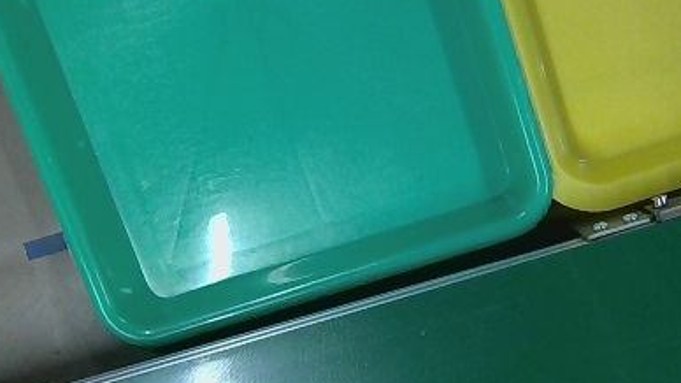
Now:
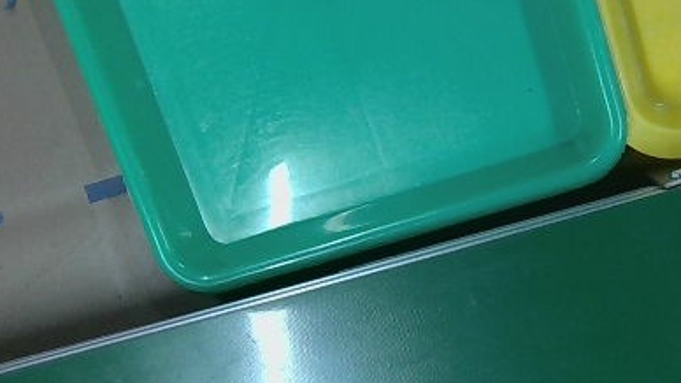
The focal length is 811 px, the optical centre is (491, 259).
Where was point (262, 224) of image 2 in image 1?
[203, 278]
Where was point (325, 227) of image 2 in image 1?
[266, 280]
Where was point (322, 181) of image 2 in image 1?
[262, 236]
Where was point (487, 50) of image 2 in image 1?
[420, 110]
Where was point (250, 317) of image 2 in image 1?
[193, 368]
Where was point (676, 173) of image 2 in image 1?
[598, 225]
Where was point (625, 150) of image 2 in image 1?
[551, 204]
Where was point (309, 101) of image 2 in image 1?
[250, 159]
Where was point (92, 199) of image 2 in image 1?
[31, 256]
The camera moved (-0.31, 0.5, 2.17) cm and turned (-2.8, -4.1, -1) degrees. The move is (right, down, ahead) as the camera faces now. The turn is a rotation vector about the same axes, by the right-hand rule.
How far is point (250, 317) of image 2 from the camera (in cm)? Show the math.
Match in image 1: (193, 368)
Lens distortion: small
Without the rotation = (193, 368) rotated by (2.8, 4.1, 1) degrees = (257, 321)
Shift in x = 257 - 250 = 7 px, too small to triangulate
Estimated depth: about 38.7 cm
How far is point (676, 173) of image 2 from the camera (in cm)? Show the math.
Match in image 1: (598, 225)
Lens distortion: small
Without the rotation = (598, 225) rotated by (2.8, 4.1, 1) degrees = (659, 187)
Shift in x = 659 - 676 = -17 px
Pixels from centre = 659 - 491 = 168 px
Depth = (focal length * move right - pixels from centre * move ahead) / shift = (811 * (-0.31) - 168 * 2.17) / (-17) = (-251.41 - 364.56) / (-17) = -615.97 / (-17) = 36.2 cm
